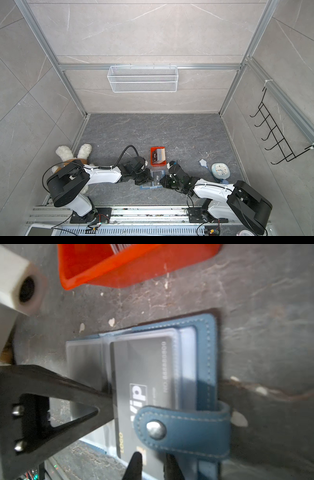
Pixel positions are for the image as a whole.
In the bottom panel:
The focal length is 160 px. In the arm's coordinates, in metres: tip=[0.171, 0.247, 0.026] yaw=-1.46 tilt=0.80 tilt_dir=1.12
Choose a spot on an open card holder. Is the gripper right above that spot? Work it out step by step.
Open card holder: pixel (207, 344)
Going straight down, the gripper lands at: (159, 454)
Gap right in the image ~ 0.027 m
Gap up in the image ~ 0.062 m
Image right, in the arm's axes = (cos(yaw), sin(yaw)) = (cos(-1.46), sin(-1.46)) = (0.111, -0.994)
Image up, in the arm's axes = (-sin(yaw), cos(yaw)) = (0.994, 0.111)
Move = gap right * image right + gap up * image up = 0.027 * (0.111, -0.994) + 0.062 * (0.994, 0.111) = (0.065, -0.020) m
Goal = tip + move = (0.171, 0.247) + (0.065, -0.020) = (0.236, 0.227) m
Distance to move = sqrt(0.065**2 + (-0.020)**2) = 0.068 m
Lined up (within 0.02 m)? 0.068 >= 0.02, so no
